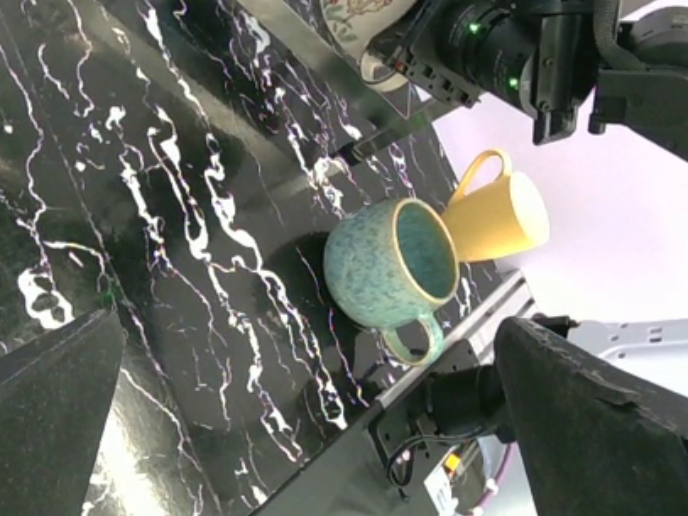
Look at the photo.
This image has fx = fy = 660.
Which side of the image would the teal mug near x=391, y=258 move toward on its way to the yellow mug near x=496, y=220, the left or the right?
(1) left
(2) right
2
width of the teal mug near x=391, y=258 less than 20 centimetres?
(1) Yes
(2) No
1
